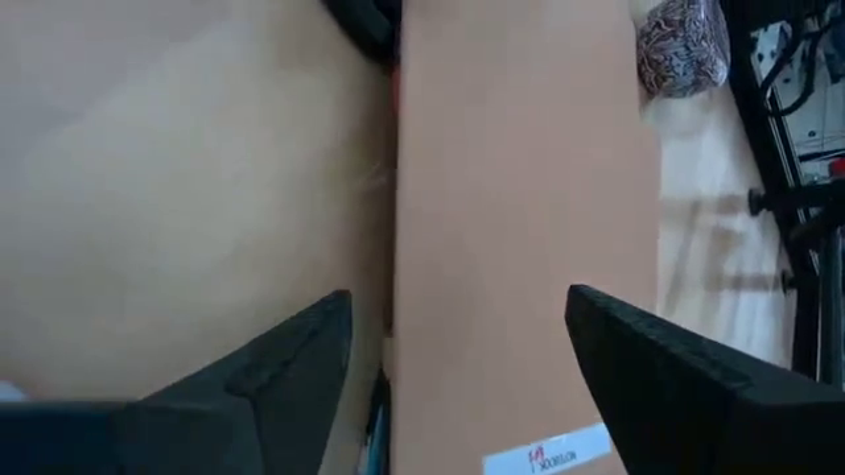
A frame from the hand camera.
In this image, is the plain brown cover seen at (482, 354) less than 2 cm from the tips of the fingers? Answer yes or no. No.
